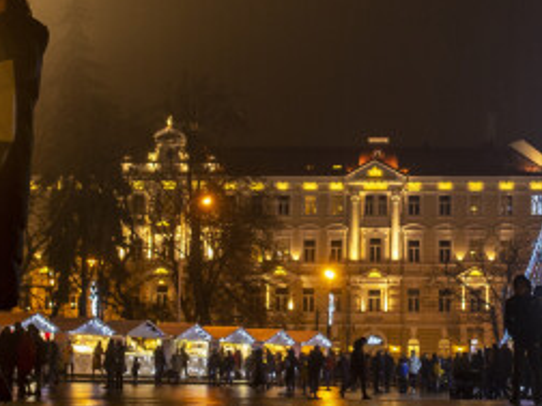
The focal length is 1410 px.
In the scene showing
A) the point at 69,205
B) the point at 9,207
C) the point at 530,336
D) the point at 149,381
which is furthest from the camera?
the point at 149,381

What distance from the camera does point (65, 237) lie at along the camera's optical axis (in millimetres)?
47266

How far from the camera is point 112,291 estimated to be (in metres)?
48.8

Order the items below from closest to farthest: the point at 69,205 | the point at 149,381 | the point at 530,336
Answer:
the point at 530,336 < the point at 69,205 < the point at 149,381

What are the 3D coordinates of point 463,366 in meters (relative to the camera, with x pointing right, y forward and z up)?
(4.52, 33.08, -3.85)

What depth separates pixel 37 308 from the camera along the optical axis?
49.7 meters

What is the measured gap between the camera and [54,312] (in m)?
46.4

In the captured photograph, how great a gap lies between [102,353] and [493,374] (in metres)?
27.4

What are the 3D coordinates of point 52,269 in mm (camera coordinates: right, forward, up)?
(-7120, 47605, -2176)

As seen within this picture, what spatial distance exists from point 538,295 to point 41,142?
33.8 m

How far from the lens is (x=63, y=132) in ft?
161

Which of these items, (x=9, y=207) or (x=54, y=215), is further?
(x=54, y=215)

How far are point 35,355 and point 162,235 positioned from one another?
25.9m

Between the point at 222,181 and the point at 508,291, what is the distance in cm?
2597

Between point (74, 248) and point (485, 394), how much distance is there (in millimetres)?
19887

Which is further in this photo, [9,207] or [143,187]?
[143,187]

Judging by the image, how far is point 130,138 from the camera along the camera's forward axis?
49.3 meters

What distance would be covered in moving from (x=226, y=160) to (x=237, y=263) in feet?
13.7

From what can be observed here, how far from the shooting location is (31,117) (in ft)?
24.1

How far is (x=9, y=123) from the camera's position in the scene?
22.3 feet

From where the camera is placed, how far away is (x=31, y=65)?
706 centimetres

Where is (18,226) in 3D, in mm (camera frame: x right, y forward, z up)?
(-1223, 7071, -113)

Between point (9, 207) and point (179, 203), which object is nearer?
point (9, 207)
